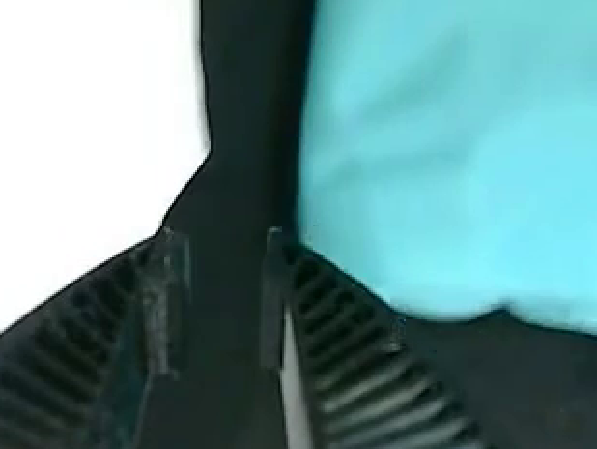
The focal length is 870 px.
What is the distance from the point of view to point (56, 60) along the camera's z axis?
0.766ft

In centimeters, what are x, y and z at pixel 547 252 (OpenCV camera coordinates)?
(6.6, 0.7, 24.4)

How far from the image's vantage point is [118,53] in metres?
0.236

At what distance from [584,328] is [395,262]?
0.080 meters

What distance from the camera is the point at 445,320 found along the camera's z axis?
0.266 meters

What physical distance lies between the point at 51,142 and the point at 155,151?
2.9cm

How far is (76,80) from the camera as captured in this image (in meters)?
0.235

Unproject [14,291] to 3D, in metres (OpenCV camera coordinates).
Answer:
(-0.080, 0.019, 0.244)

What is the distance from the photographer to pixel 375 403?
3.92 inches

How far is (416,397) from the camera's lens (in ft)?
0.333

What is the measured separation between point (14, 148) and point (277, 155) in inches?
2.90

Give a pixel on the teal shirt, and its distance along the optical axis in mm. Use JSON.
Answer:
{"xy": [568, 39], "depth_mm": 245}

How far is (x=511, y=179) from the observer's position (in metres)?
0.238

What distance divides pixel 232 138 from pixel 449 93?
6.0 cm

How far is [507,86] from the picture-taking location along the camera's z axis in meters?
0.241
